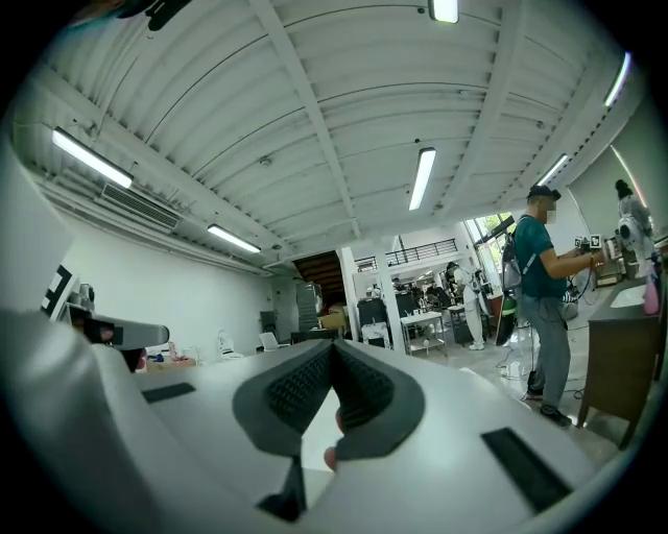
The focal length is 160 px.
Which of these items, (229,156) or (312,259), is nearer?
(229,156)

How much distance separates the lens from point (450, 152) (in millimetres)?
1552

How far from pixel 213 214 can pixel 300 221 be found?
1.486m

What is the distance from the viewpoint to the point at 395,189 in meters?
2.266

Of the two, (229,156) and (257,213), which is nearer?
(229,156)

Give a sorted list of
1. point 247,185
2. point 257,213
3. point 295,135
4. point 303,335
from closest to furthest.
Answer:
point 295,135
point 247,185
point 257,213
point 303,335

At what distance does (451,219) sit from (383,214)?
168.3 centimetres

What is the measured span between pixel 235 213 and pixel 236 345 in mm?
3010

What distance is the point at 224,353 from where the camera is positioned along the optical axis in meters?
2.608

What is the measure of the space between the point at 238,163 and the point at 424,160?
2052mm

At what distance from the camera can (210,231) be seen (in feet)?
6.301

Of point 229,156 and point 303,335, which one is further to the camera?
point 303,335

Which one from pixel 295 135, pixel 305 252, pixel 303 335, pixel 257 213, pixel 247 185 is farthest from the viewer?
pixel 305 252

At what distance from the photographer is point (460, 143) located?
1.385m

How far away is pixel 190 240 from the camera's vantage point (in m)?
2.567

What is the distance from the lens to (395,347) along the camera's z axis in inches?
107.56

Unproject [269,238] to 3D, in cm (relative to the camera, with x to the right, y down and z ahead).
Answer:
(-131.1, -51.8, 300.9)

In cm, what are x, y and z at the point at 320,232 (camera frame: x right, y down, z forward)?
(-29.7, -68.7, 332.2)

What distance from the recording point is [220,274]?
3232mm

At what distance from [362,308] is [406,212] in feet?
7.439

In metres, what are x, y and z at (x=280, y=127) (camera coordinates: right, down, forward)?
(-0.519, -1.300, 1.170)

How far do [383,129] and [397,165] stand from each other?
585mm

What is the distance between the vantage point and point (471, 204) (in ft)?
9.215
